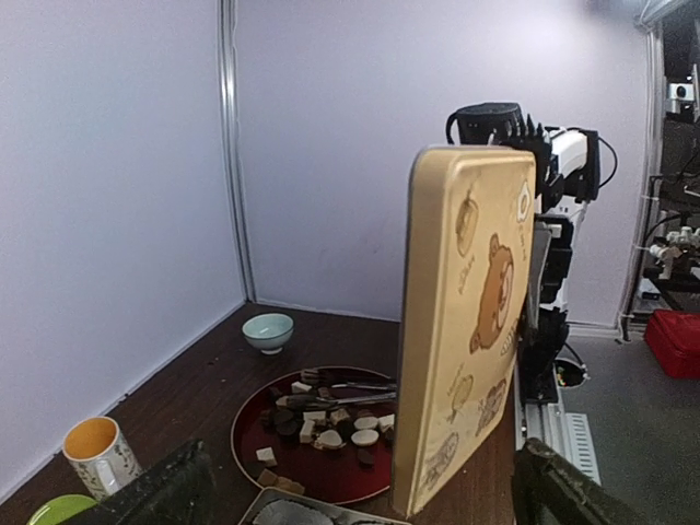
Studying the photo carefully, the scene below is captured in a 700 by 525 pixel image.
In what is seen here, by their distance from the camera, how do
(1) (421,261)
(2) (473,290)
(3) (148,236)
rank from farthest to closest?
(3) (148,236)
(2) (473,290)
(1) (421,261)

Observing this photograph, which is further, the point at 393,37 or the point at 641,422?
the point at 393,37

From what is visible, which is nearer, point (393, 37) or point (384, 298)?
point (393, 37)

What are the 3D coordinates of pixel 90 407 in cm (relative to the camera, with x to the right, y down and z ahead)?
(-51.7, 25.7, 54.6)

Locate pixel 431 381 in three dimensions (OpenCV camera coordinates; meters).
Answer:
(0.028, 0.041, 0.135)

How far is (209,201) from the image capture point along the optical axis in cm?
87.6

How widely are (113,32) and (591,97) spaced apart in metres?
0.99

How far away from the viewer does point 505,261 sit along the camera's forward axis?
167 millimetres

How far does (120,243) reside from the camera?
2.052 feet

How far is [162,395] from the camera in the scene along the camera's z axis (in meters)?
0.62

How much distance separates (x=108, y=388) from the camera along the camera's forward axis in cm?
59.4

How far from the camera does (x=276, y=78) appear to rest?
0.82m

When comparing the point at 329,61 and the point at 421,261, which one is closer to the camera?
the point at 421,261

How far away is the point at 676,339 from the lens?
0.56 meters

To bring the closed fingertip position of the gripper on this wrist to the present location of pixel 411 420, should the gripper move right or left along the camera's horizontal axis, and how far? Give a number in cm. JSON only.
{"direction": "right", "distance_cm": 2.1}

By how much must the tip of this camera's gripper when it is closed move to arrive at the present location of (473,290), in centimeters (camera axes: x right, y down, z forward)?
(4.4, -4.6, 4.8)

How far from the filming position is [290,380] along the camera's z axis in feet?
2.10

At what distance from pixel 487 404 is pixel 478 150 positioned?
0.15 metres

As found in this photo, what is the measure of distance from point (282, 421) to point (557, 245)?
47.0 cm

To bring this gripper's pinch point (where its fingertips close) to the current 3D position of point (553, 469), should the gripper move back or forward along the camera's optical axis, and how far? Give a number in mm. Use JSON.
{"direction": "back", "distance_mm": 21}

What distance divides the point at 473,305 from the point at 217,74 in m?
0.97

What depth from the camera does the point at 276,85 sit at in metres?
0.83

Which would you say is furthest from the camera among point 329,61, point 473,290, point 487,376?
point 329,61

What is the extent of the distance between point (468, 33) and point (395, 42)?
16.4 cm

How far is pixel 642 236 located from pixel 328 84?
805 mm

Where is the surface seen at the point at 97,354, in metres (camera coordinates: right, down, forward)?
(-0.503, 0.156, 0.574)

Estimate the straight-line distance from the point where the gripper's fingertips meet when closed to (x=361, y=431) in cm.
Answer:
46.3
